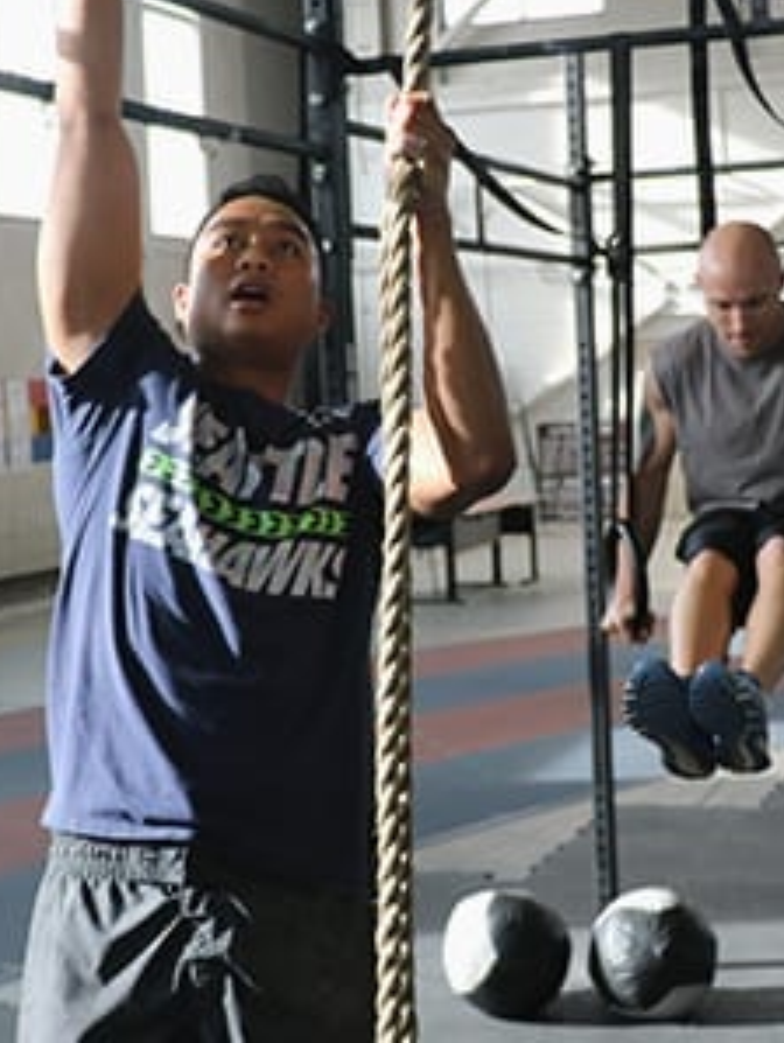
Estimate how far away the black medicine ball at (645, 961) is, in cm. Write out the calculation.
Endpoints: (653, 886), (653, 1020)
Real size: about 26.4 cm
Size in pixels = 1020 - 886 = 134 px
Focal length: about 2000 px
Depth = focal length * real size / size in pixels = 2000 * 26.4 / 134 = 394.0 cm
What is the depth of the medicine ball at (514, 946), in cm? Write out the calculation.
Endpoints: (505, 887), (505, 1020)
Real size: about 26.7 cm
Size in pixels = 1020 - 887 = 133 px
Depth = focal length * real size / size in pixels = 2000 * 26.7 / 133 = 401.5 cm
